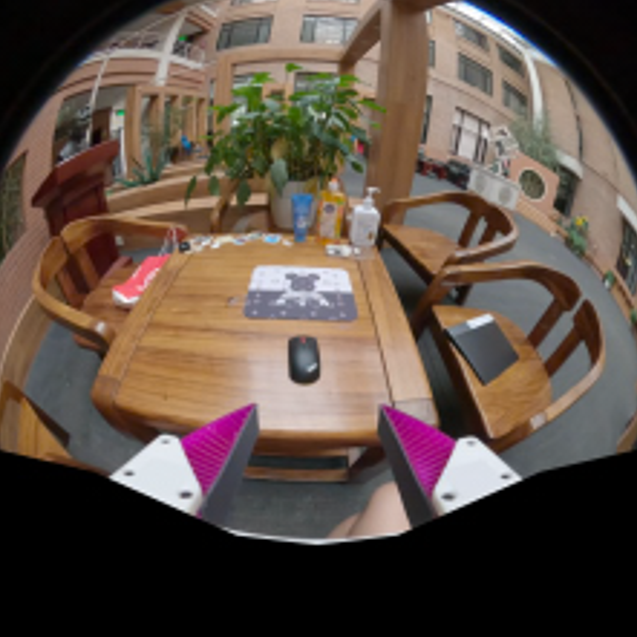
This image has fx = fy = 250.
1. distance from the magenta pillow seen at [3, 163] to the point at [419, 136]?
not in this picture
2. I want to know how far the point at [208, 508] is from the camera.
2.5 inches
